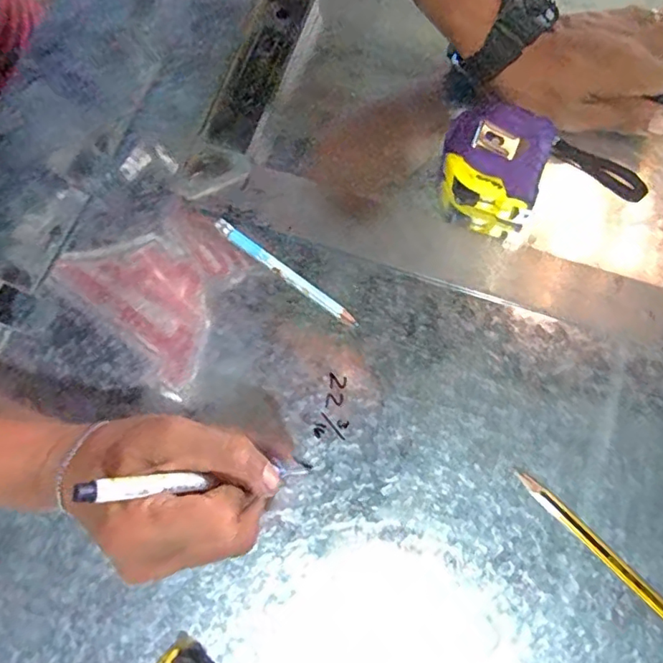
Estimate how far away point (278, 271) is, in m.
0.365
